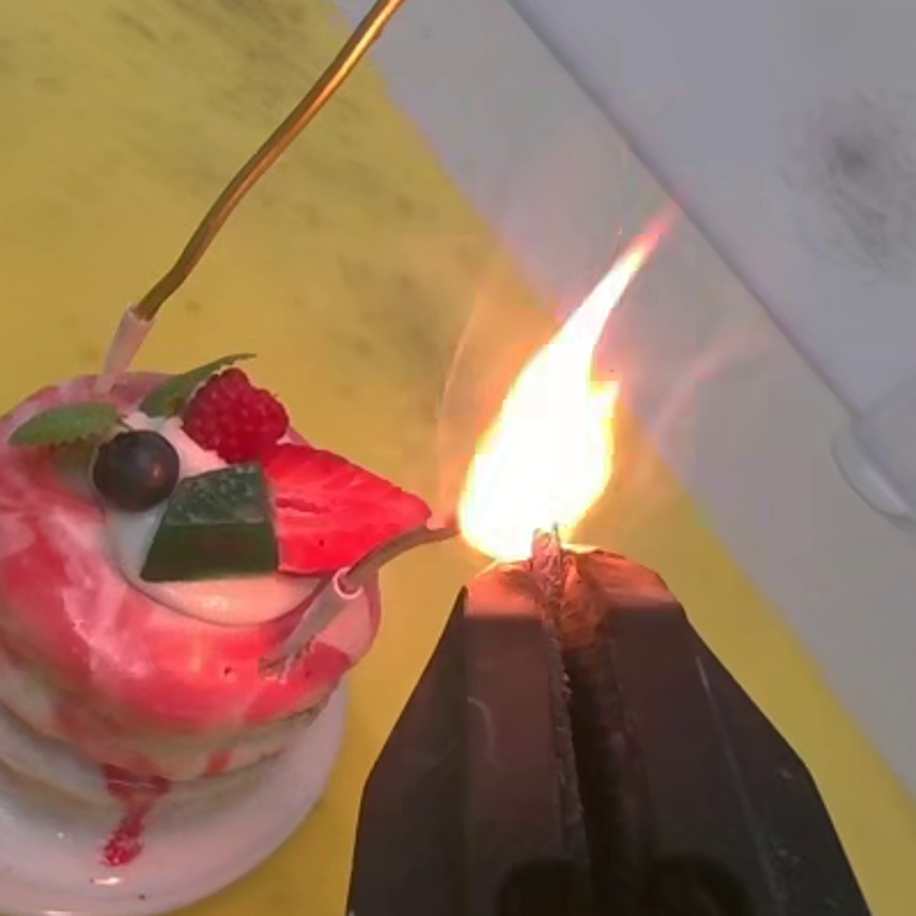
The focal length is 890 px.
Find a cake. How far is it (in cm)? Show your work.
Position in the image: (145, 536)
Endpoints: (4, 768), (278, 403)
Size in the image = √((278 − 4)² + (768 − 403)²) = 456 px
Physical size ≈ 8.7 cm
Depth = focal length × physical size / size in the image = 890 × 8.7 / 456 = 17.0 cm
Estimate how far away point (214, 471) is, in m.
0.158
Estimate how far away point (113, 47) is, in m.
0.361
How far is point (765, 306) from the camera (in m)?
0.629
